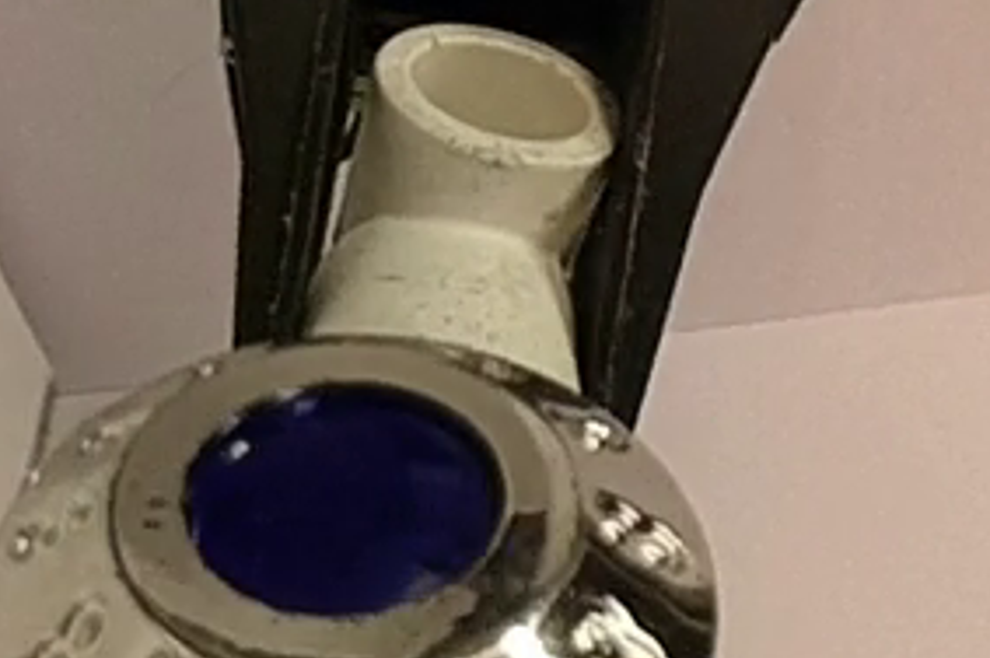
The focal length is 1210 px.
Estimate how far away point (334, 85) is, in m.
0.150
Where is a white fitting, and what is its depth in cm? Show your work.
Position in the image: (488, 134)
Endpoints: (350, 171), (590, 220)
Apparent span = sqrt((590 - 350)^2 + (220 - 171)^2) = 245 px
Real span: about 3.0 cm
Distance from the camera = focal length * real span / apparent span = 1210 * 3.0 / 245 = 14.8 cm
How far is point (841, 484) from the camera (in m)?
0.676
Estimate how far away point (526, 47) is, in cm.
15.6
